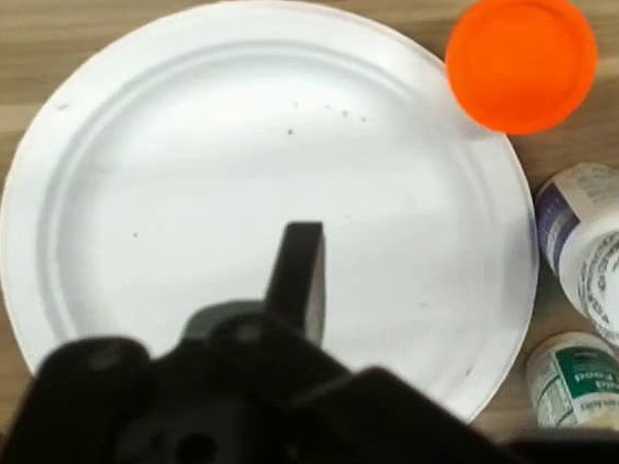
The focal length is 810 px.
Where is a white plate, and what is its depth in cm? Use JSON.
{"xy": [261, 116], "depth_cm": 33.0}
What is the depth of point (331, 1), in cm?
32.5
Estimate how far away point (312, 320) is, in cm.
13.2
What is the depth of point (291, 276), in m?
0.13
